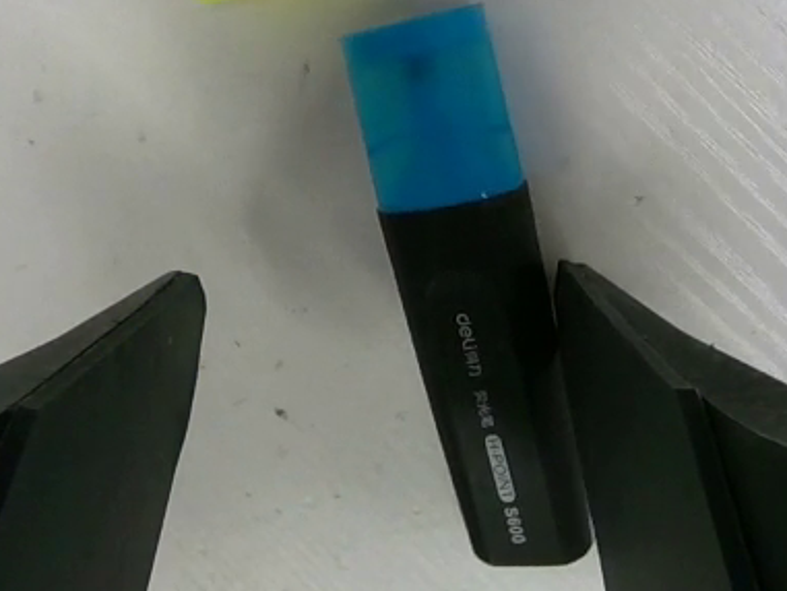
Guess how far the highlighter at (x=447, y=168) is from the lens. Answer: Its depth is about 13.3 centimeters.
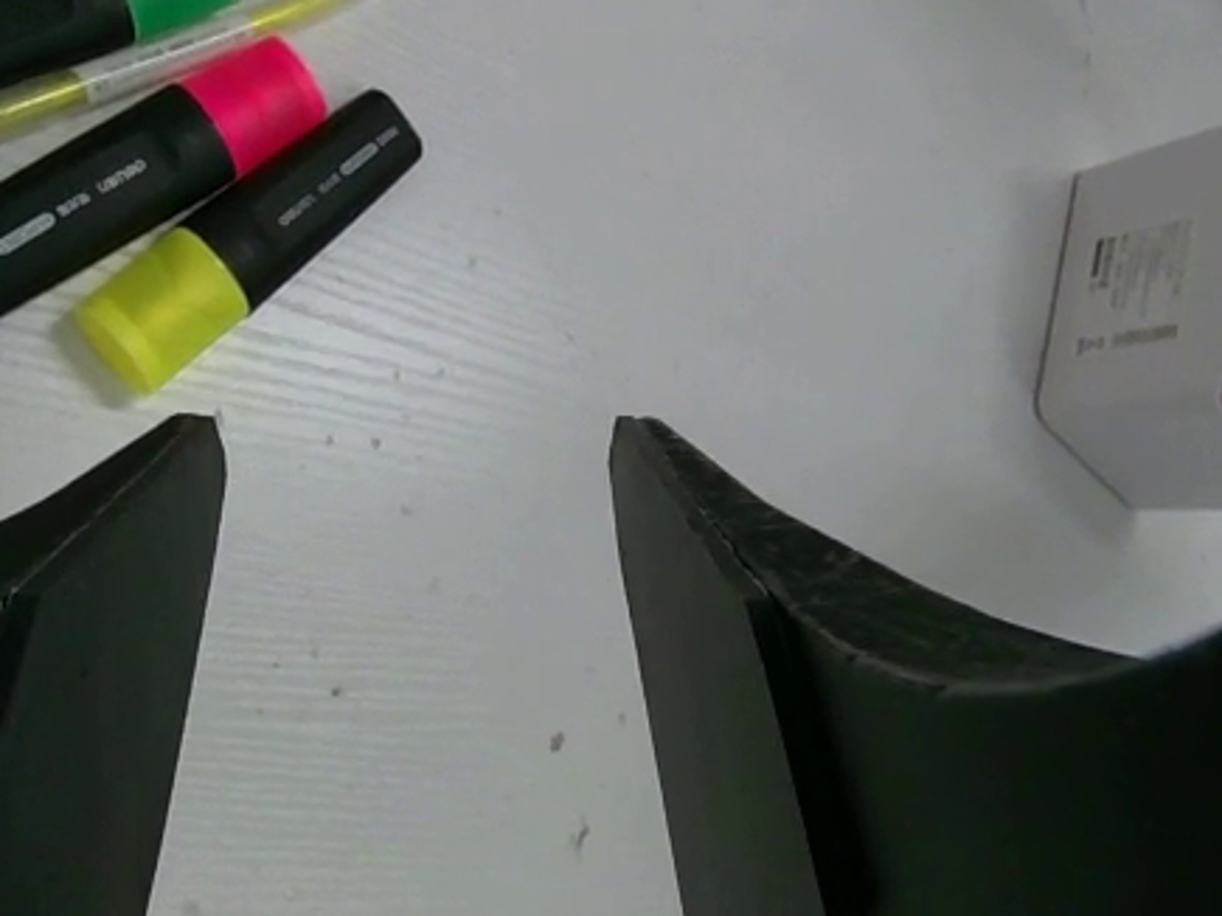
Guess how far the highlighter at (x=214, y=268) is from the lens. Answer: Its depth is about 25.5 centimeters.
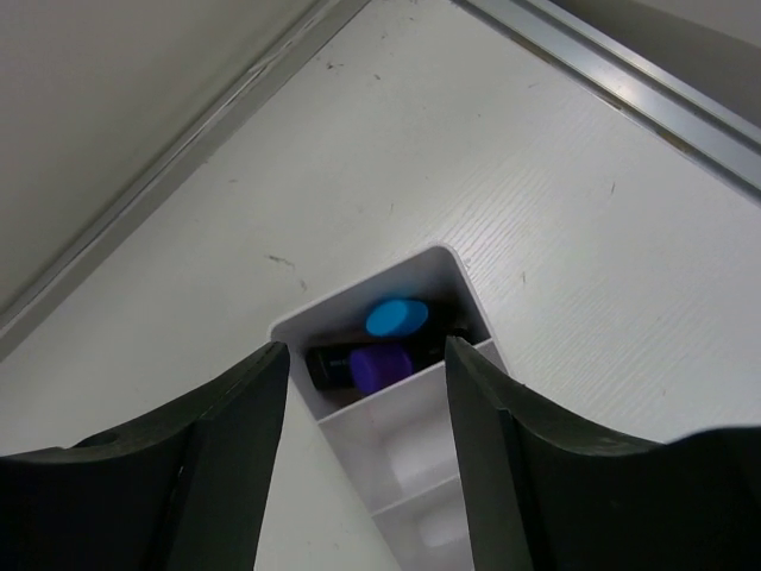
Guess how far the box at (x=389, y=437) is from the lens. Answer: Its depth is about 32.6 centimeters.
